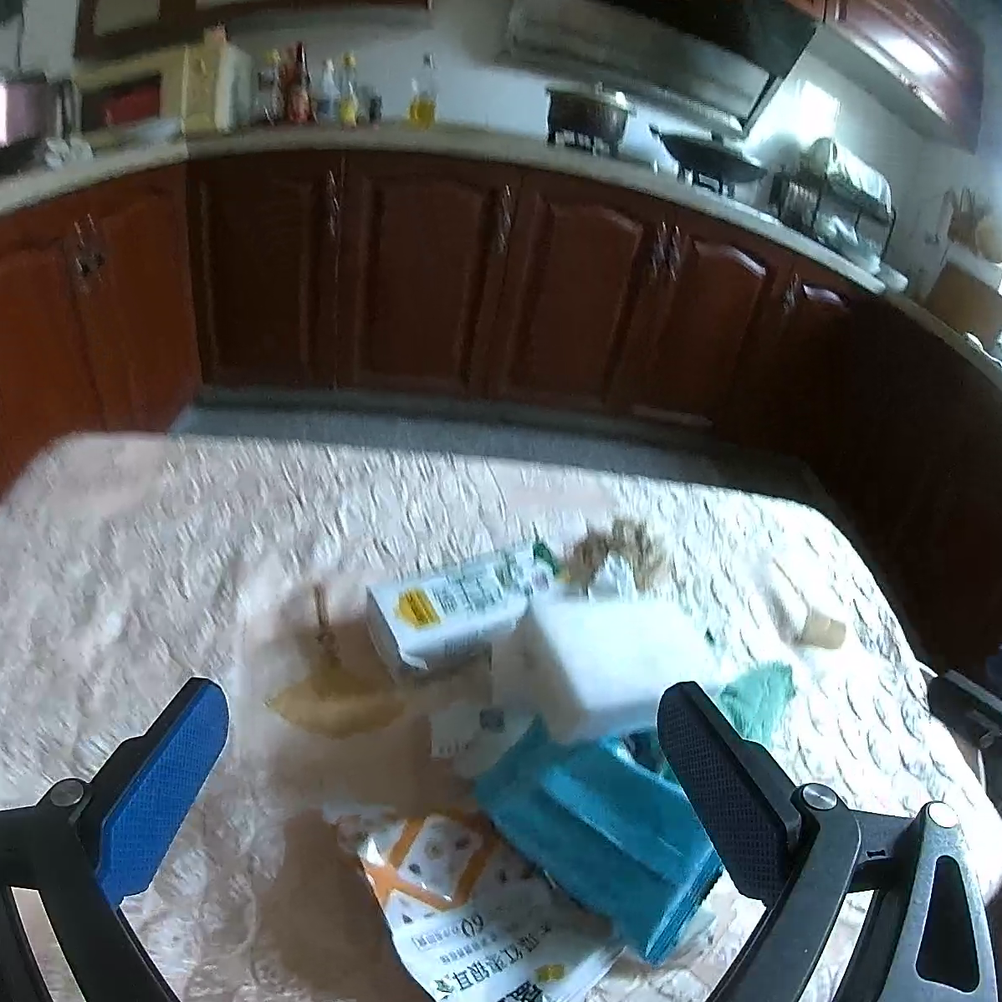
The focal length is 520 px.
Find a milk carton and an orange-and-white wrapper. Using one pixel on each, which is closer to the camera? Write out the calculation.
Milk carton: at (450, 606), depth ≈ 27.6 cm
Orange-and-white wrapper: at (475, 928), depth ≈ 17.0 cm
Compare the depths: 17.0 < 27.6
Closer to the camera: orange-and-white wrapper
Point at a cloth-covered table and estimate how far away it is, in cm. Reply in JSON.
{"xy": [99, 570], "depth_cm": 29.7}
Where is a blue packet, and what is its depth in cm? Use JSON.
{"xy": [601, 827], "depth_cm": 17.2}
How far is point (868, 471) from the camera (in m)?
1.188
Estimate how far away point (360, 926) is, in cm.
18.1
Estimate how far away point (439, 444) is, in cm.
134.4
